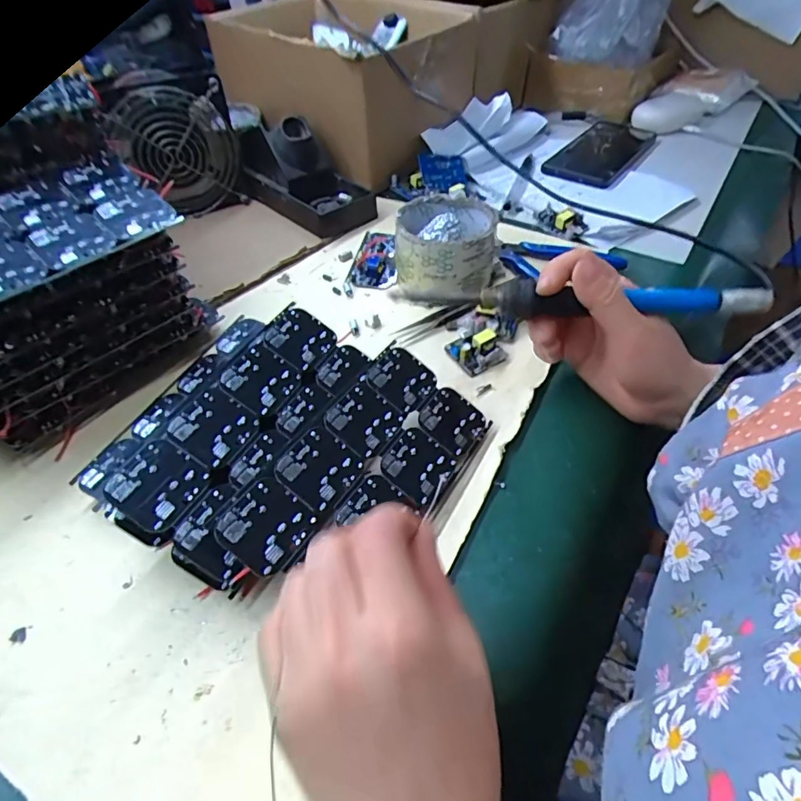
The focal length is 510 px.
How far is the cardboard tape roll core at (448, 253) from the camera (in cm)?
41.8
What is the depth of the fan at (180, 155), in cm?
49.2
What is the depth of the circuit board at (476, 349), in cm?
36.6
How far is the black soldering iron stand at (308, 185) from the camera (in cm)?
51.0
